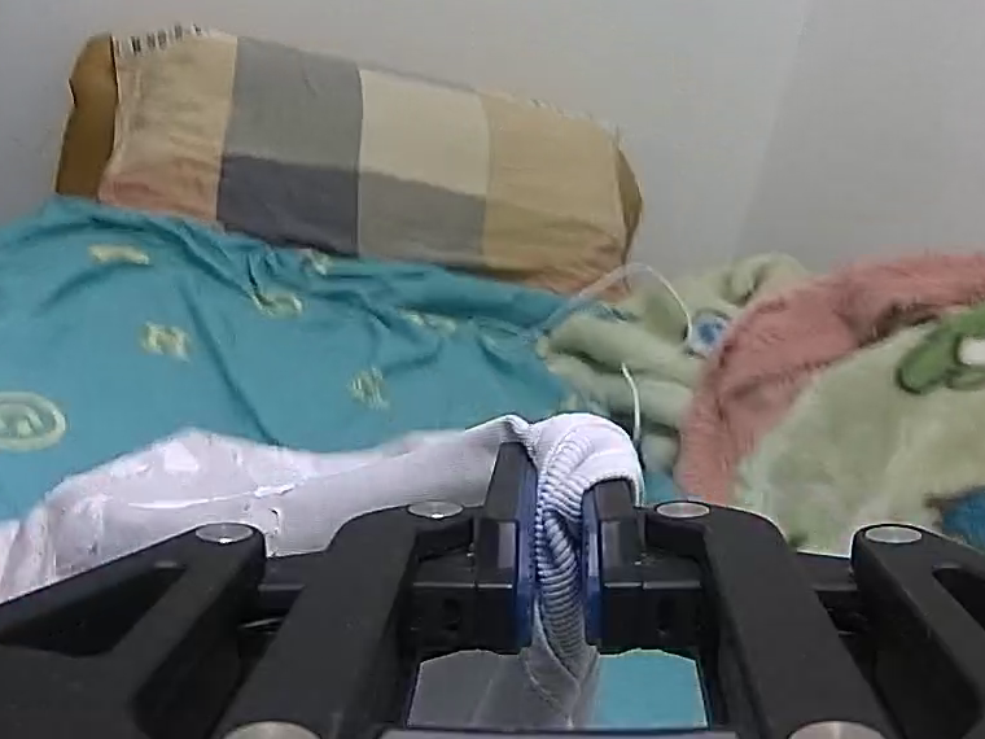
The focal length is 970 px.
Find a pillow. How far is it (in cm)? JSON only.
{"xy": [241, 135], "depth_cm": 111.7}
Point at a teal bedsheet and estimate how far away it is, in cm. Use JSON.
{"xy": [97, 335], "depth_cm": 73.0}
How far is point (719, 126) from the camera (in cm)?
162.8
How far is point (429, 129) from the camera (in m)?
1.241
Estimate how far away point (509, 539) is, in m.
0.104
